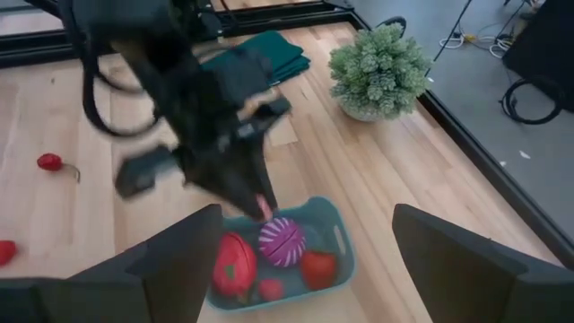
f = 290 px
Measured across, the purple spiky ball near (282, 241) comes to 5.1 cm.
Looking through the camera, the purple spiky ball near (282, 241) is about 31.7 cm away.
